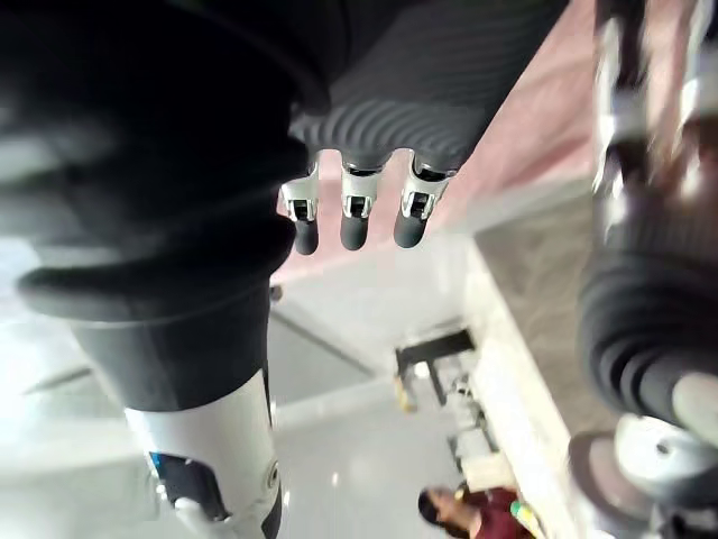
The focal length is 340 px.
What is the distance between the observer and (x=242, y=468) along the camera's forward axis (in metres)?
0.09

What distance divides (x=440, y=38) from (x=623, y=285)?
10.6cm

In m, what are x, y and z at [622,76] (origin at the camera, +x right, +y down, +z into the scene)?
(0.094, -0.072, 0.115)

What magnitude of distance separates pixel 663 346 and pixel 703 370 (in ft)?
0.05

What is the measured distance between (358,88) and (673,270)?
0.12 meters

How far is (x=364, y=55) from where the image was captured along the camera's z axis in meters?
0.06

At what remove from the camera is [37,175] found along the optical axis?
4.2 centimetres

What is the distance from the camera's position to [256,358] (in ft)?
0.26

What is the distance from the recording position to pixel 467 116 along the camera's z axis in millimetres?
83

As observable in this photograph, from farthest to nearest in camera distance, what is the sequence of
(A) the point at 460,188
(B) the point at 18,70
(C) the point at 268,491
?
1. (A) the point at 460,188
2. (C) the point at 268,491
3. (B) the point at 18,70

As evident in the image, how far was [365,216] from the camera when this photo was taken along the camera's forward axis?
178mm

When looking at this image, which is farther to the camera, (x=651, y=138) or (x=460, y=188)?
(x=460, y=188)

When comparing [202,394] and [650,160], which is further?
[650,160]

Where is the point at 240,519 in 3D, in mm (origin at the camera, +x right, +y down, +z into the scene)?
(-30, 65, 92)

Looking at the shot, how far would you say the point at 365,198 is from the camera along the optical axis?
0.17 meters

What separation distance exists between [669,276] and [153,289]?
147mm

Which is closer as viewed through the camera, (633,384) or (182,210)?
(182,210)

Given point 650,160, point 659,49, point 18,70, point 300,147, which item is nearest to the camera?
point 18,70

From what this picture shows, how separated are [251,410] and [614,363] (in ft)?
0.41

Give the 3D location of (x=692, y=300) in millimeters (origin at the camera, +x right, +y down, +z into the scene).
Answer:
(110, 5, 107)

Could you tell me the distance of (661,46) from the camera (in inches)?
9.60

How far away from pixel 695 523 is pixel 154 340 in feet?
0.80

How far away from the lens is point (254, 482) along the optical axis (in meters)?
0.09
